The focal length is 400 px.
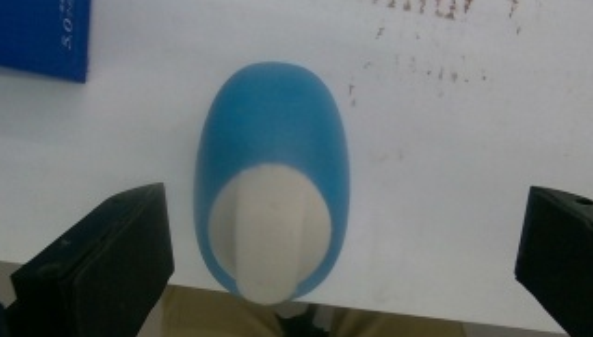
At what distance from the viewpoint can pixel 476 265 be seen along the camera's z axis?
311mm

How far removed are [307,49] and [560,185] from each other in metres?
0.220

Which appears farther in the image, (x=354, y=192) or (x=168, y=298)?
(x=168, y=298)

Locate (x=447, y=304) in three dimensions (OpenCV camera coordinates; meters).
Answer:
(0.119, 0.107, 0.314)

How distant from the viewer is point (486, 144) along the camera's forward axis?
30.0 cm

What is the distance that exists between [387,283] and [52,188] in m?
0.256

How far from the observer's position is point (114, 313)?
72 mm

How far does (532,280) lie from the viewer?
91 millimetres

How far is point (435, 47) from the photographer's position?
0.952 ft

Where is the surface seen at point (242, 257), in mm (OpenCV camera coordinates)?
(-13, 22, 99)

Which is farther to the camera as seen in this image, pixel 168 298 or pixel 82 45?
pixel 168 298

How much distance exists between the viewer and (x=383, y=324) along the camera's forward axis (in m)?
0.439

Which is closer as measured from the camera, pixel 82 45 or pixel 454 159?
pixel 82 45

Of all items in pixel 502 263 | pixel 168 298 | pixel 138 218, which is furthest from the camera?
pixel 168 298

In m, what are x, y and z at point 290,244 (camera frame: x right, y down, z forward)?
(-0.001, 0.019, 0.099)

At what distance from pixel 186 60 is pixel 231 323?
28.4 centimetres

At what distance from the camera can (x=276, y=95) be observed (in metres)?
0.130

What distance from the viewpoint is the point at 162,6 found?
277 mm

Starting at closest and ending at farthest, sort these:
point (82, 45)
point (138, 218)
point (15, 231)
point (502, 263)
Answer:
point (138, 218)
point (82, 45)
point (15, 231)
point (502, 263)

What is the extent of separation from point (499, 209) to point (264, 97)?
24.8cm

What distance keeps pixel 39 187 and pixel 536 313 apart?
39.1 centimetres

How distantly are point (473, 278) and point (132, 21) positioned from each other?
1.030ft

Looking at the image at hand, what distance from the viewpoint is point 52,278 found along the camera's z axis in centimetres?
5.9
